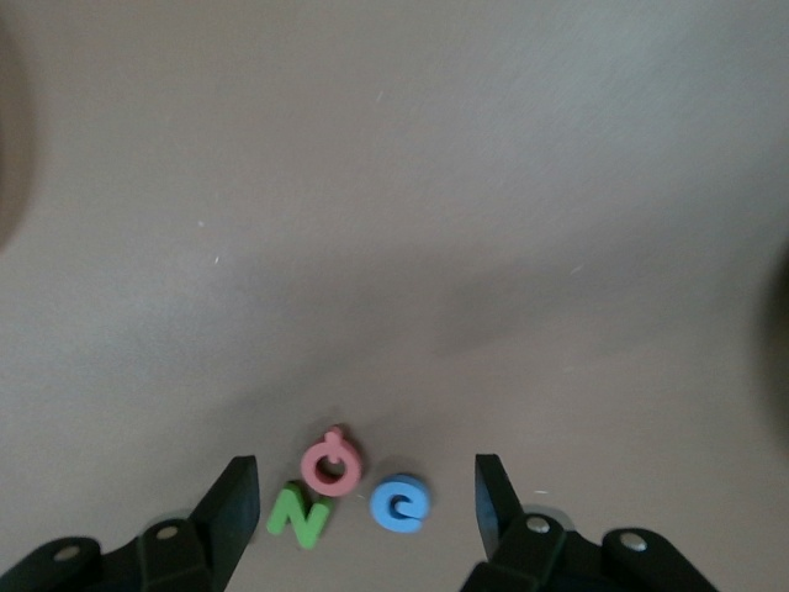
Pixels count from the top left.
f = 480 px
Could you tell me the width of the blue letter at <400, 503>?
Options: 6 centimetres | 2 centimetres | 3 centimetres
3 centimetres
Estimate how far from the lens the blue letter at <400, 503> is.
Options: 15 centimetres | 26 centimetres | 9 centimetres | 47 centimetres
26 centimetres
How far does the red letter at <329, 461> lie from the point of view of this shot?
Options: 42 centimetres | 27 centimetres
27 centimetres
